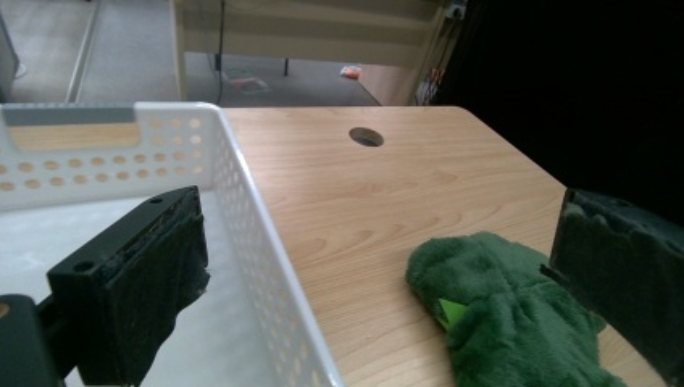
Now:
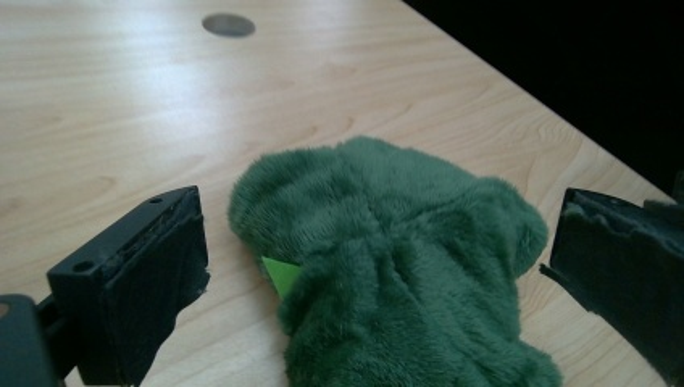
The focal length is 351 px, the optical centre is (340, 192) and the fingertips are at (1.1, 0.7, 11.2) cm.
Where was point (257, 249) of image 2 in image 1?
[435, 294]
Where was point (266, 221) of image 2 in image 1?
[441, 278]
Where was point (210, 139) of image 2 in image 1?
[373, 220]
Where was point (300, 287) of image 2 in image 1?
[468, 317]
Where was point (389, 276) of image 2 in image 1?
[521, 316]
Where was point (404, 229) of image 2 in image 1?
[526, 291]
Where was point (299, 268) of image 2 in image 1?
[467, 306]
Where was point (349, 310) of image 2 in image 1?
[500, 332]
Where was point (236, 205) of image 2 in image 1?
[414, 266]
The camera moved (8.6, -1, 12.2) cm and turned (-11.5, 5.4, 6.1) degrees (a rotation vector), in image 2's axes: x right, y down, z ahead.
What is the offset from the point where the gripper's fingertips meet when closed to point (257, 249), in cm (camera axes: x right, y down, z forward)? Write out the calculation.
In image 1: (435, 294)
Lens distortion: small
Without the rotation = (435, 294) rotated by (11.5, -5.4, -6.1) degrees = (404, 211)
Disparity in x = 404 - 257 = 147 px
Pixels from centre = 404 - 340 = 64 px
Depth = (focal length * move right - pixels from centre * move ahead) / disparity = (351 * 8.6 - 64 * 12.2) / 147 = (3018.6 - 780.8) / 147 = 2237.8 / 147 = 15.2 cm
Right of the camera = (x - centre x) * depth / focal length = (257 - 340) * 15.2 / 351 = -3.6 cm
Down from the camera = (y - centre y) * depth / focal length = (249 - 192) * 15.2 / 351 = 2.5 cm
From the fingertips = (right, down, depth) - fingertips = (-3.6, 2.5, 15.2) - (1.1, 0.7, 11.2) = (-4.7, 1.8, 4.0) cm
Would the fingertips close on that exact spot? no
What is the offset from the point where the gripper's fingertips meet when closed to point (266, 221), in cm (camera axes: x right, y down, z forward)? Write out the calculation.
In image 1: (441, 278)
Lens distortion: small
Without the rotation = (441, 278) rotated by (11.5, -5.4, -6.1) degrees = (408, 196)
Disparity in x = 408 - 266 = 142 px
Pixels from centre = 408 - 340 = 68 px
Depth = (focal length * move right - pixels from centre * move ahead) / disparity = (351 * 8.6 - 68 * 12.2) / 142 = (3018.6 - 829.6) / 142 = 2189 / 142 = 15.4 cm
Right of the camera = (x - centre x) * depth / focal length = (266 - 340) * 15.4 / 351 = -3.2 cm
Down from the camera = (y - centre y) * depth / focal length = (221 - 192) * 15.4 / 351 = 1.3 cm
From the fingertips = (right, down, depth) - fingertips = (-3.2, 1.3, 15.4) - (1.1, 0.7, 11.2) = (-4.3, 0.6, 4.2) cm
Would the fingertips close on that exact spot? no
